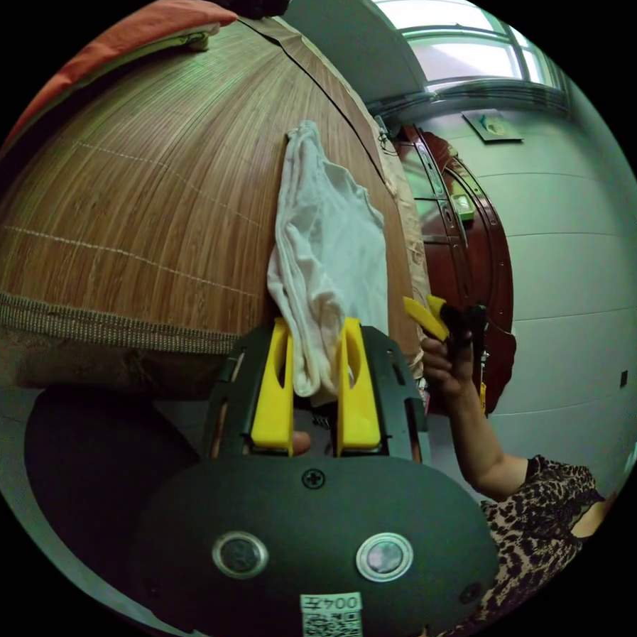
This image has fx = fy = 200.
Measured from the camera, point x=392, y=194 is 965 millimetres away.
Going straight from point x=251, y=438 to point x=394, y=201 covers 1264 millimetres.
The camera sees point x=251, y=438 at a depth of 61 millimetres.
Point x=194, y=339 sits 125 millimetres from the camera.
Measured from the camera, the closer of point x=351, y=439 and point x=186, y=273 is point x=351, y=439.
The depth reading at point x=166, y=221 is 109 millimetres.
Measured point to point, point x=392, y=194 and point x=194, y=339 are 1211 millimetres apart.
